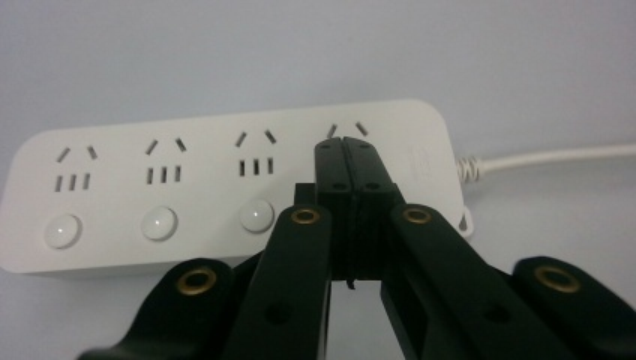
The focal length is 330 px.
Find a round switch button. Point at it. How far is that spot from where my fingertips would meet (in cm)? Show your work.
Where the fingertips would meet: at (332, 166), depth ≈ 10.8 cm
Round switch button: at (159, 221), depth ≈ 13.9 cm
Forward = object depth - fingertip depth = 13.9 - 10.8 = 3.1 cm
Right of the fingertips ≈ -7.2 cm
Down from the fingertips ≈ 2.2 cm
Distance = sqrt(forward^2 + right^2 + down^2) = sqrt(3.1^2 + (-7.2)^2 + 2.2^2) = 8.1 cm
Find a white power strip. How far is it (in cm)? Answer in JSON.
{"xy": [135, 197], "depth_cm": 14.4}
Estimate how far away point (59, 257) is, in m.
0.136
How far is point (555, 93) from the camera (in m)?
0.187
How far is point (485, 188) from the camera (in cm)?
17.1
